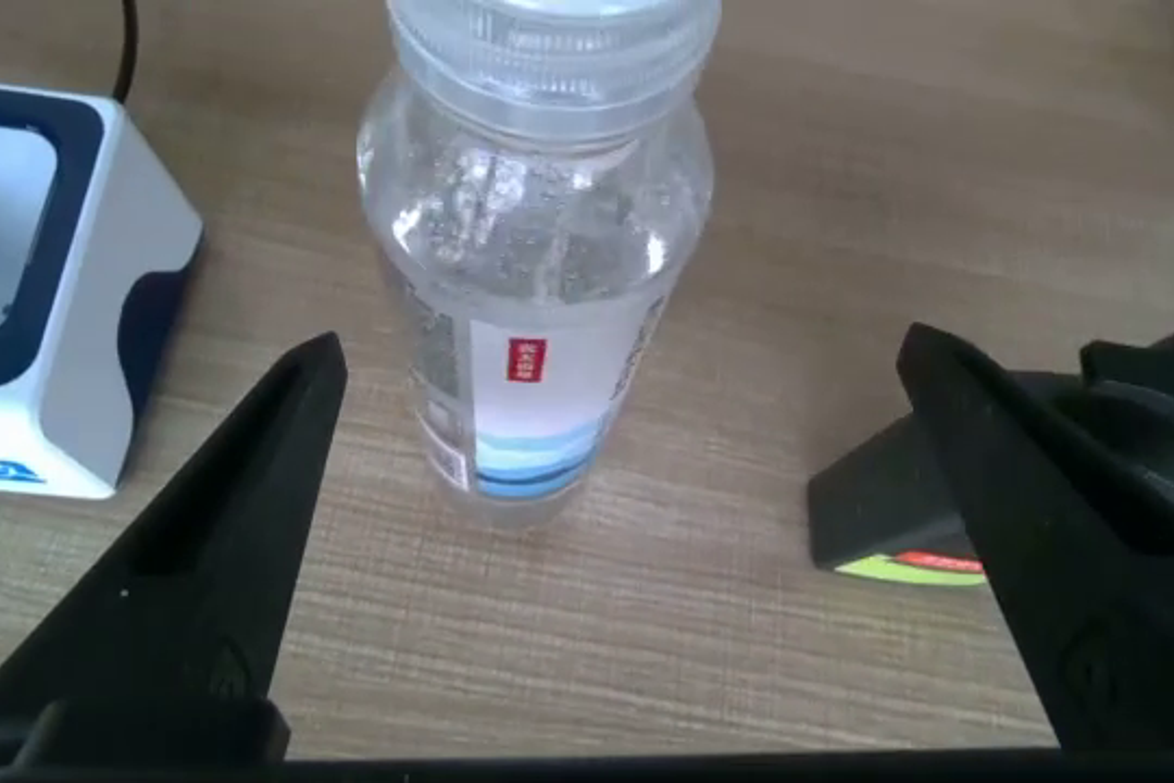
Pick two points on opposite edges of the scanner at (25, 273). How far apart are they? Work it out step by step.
Real size ≈ 11.9 cm
Endpoints: (9, 489), (40, 93)
Size in the image = √((40 - 9)² + (489 - 93)²) = 397 px
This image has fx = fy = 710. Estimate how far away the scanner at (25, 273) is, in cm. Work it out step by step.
Depth = focal length · real size / size in the image = 710 · 11.9 / 397 = 21.3 cm
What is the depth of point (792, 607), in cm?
24.9
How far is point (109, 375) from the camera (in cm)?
21.6
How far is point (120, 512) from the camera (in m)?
0.23
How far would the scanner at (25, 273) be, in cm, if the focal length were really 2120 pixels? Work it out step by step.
Depth = focal length · real size / size in the image = 2120 · 11.9 / 397 = 63.5 cm
